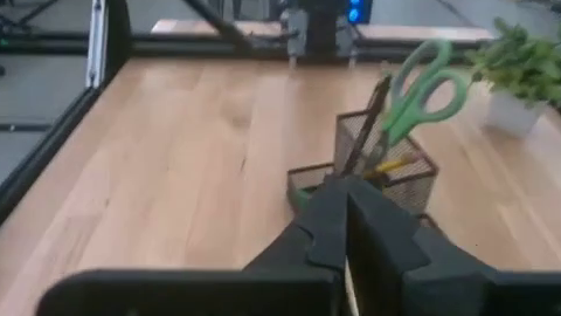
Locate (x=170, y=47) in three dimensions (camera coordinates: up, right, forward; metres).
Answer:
(0.201, -0.199, 0.688)

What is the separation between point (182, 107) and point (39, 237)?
253 mm

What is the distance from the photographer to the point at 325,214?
3.10 inches

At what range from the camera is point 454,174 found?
450 millimetres

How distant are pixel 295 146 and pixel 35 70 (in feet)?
8.09

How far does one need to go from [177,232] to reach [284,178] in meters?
0.13

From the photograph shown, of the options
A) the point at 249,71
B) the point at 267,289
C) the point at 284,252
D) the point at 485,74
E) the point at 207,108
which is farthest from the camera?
the point at 249,71

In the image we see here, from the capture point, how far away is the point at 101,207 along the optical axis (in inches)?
16.18

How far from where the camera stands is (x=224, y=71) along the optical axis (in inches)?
25.65

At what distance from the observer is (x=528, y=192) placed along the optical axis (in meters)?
0.43

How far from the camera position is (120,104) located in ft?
1.86

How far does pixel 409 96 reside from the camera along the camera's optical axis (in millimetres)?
325

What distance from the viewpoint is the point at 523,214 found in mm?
400

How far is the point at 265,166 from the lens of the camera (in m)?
0.46

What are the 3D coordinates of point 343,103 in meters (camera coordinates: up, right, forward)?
(0.084, 0.097, 0.574)

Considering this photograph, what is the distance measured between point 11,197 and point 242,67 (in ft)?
1.26

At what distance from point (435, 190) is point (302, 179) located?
159mm

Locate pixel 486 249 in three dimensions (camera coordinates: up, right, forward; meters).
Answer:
(-0.091, 0.204, 0.365)

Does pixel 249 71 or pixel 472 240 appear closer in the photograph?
pixel 472 240

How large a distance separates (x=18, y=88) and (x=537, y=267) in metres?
2.59

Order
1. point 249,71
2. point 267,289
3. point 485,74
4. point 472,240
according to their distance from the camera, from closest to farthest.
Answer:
1. point 267,289
2. point 472,240
3. point 485,74
4. point 249,71

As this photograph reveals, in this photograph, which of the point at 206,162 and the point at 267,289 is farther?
the point at 206,162

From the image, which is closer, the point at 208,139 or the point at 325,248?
the point at 325,248
